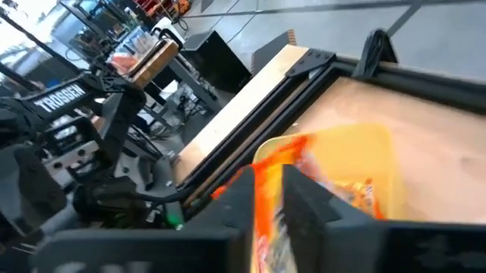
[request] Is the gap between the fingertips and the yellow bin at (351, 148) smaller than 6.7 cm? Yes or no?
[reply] No
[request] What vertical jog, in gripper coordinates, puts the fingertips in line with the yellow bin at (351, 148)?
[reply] Down: 2.9 cm
